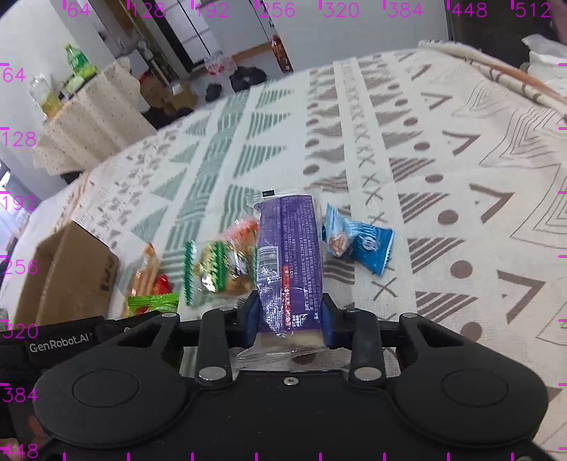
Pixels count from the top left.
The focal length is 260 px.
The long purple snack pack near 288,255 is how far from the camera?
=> 14.2 cm
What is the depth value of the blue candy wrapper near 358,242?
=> 18.5 cm
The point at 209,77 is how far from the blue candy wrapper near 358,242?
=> 259.9 cm
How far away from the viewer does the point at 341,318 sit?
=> 9.6 cm
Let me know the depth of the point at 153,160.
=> 47.7 cm
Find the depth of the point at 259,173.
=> 30.5 cm
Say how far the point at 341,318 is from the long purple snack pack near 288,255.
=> 5.4 cm
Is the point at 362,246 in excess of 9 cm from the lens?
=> Yes
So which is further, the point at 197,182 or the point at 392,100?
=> The point at 197,182
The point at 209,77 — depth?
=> 214.0 cm
